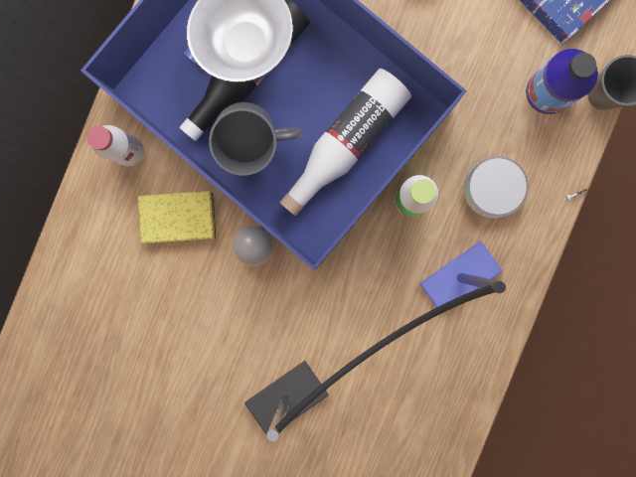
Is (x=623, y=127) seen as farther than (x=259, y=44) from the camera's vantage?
Yes

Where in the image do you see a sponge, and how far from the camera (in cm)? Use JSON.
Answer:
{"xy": [177, 217], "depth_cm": 103.3}

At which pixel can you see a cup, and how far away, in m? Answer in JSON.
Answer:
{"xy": [622, 83], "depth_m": 1.020}

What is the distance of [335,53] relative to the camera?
104.9 cm

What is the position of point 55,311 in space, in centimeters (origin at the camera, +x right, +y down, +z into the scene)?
(-38.5, 10.7, 106.2)

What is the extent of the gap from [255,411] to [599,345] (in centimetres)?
115.8

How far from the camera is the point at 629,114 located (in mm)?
1869

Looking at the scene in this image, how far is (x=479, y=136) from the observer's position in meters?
1.043

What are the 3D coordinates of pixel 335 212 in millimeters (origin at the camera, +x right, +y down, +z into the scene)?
(25, -38, 1046)

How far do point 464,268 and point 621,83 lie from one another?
33.9 centimetres

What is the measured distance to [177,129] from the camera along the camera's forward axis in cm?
105.6

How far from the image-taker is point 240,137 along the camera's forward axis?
1017mm

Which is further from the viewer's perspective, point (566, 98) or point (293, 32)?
point (293, 32)

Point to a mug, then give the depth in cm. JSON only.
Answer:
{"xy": [245, 138], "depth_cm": 101.8}

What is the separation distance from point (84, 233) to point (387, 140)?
46.0cm

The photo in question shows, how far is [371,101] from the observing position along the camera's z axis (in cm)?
98.7

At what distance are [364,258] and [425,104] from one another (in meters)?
0.238

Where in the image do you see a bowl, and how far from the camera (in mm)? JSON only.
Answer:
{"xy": [238, 37], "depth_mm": 991}

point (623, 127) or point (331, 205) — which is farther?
point (623, 127)

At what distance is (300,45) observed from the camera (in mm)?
1051

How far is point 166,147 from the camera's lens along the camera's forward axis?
1.059 metres
